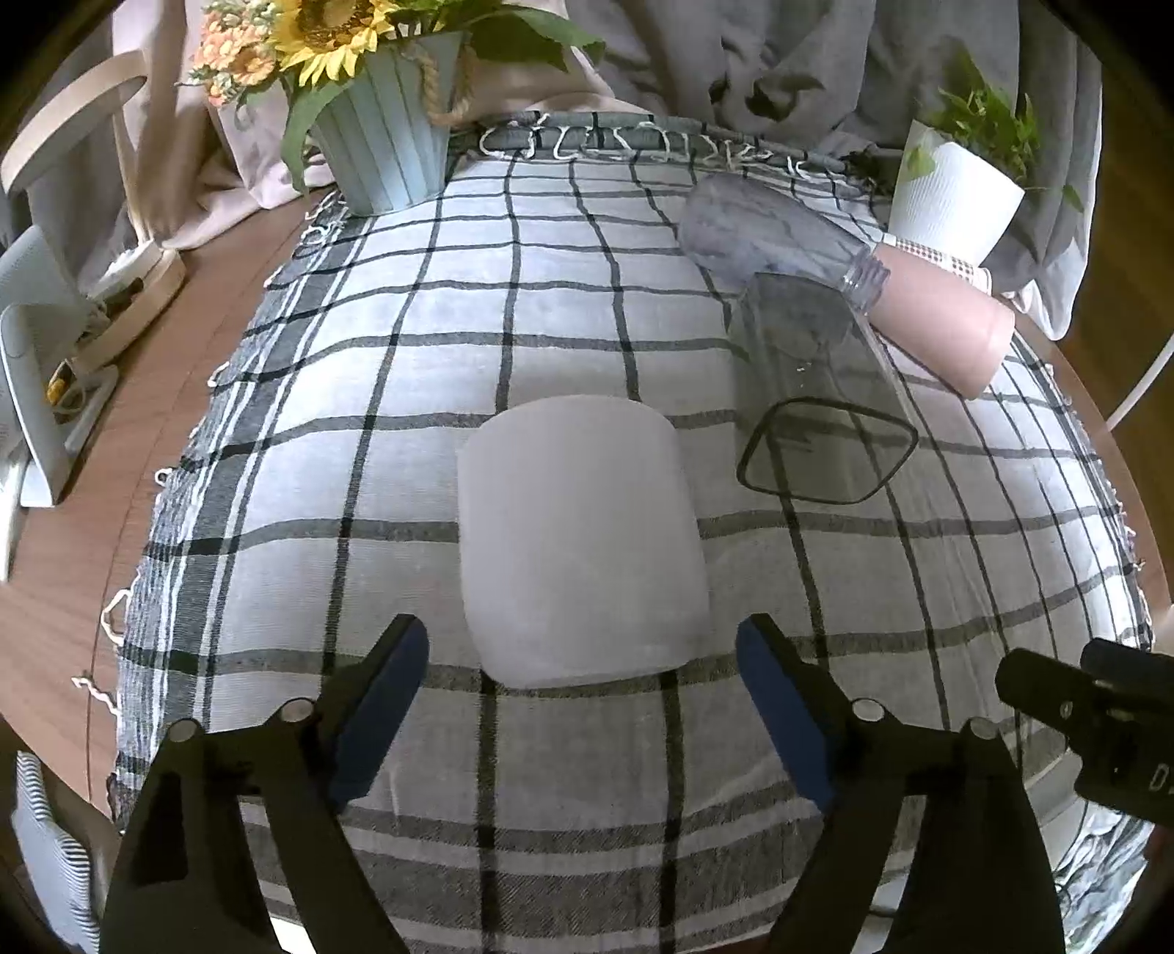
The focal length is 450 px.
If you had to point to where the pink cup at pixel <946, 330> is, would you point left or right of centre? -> right
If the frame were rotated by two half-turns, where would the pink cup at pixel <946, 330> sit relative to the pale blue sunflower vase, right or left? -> right
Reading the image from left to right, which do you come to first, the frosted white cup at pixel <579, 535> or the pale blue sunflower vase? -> the pale blue sunflower vase
